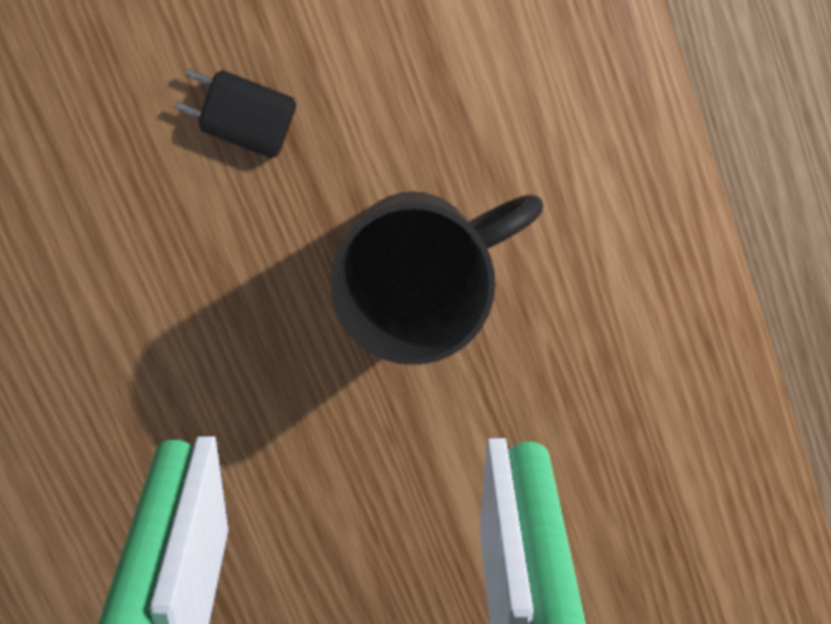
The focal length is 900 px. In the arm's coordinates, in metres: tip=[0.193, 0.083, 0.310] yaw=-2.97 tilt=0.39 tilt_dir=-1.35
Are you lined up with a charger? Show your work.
Charger: pixel (244, 113)
Where the gripper would land: (397, 227)
Gap right in the image ≈ -0.084 m
Gap up in the image ≈ 0.064 m
Image right, in the arm's axes = (cos(yaw), sin(yaw)) = (cos(-2.97), sin(-2.97)) = (-0.985, -0.171)
Image up, in the arm's axes = (-sin(yaw), cos(yaw)) = (0.171, -0.985)
Move = gap right × image right + gap up × image up = -0.084 × (-0.985, -0.171) + 0.064 × (0.171, -0.985) = (0.094, -0.049) m
Target = tip + move = (0.193, 0.083) + (0.094, -0.049) = (0.287, 0.034) m
Length of the move = √(0.094² + (-0.049)²) = 0.106 m
Lined up (within 0.02 m)? 0.106 ≥ 0.02, so no
